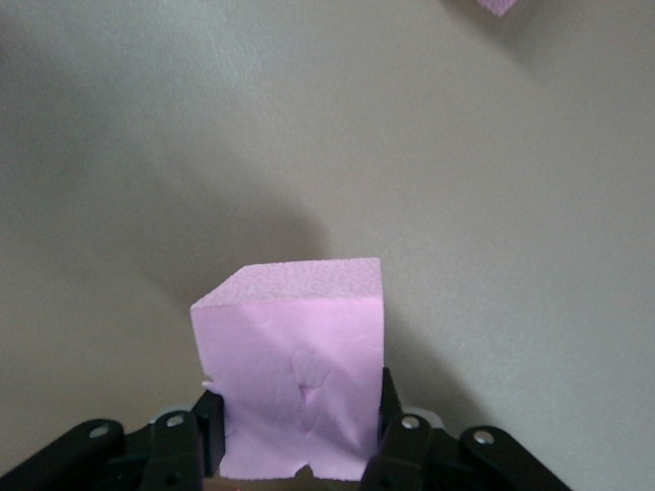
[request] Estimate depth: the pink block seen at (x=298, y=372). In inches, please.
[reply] Close to 4.7 in.
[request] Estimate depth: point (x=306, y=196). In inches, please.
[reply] Close to 8.9 in.
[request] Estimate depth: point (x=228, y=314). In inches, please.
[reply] Close to 4.6 in.
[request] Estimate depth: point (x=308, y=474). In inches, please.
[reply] Close to 9.6 in.
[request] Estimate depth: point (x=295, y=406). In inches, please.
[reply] Close to 4.8 in.
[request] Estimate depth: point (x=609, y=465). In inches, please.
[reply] Close to 10.0 in.
